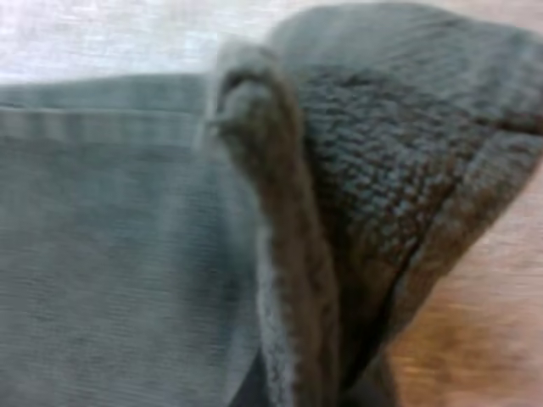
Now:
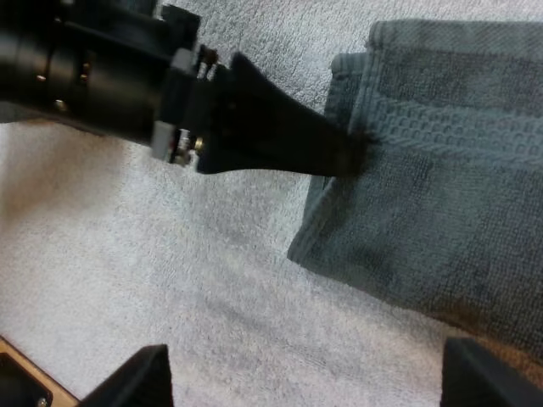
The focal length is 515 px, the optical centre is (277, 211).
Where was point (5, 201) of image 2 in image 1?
out of view
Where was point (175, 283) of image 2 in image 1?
out of view
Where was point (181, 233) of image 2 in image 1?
out of view
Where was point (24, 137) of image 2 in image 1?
out of view
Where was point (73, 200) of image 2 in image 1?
out of view
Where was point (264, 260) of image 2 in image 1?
out of view
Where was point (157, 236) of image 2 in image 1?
out of view
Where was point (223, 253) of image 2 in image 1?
out of view
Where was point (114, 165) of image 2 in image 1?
out of view
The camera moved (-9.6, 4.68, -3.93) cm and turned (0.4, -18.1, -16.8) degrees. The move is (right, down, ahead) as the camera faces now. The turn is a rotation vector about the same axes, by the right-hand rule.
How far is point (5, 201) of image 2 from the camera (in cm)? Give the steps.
Match in image 1: out of view, so can't triangulate
Depth ≈ 47.9 cm
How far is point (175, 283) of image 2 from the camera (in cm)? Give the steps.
Match in image 1: out of view, so can't triangulate
Depth ≈ 36.9 cm
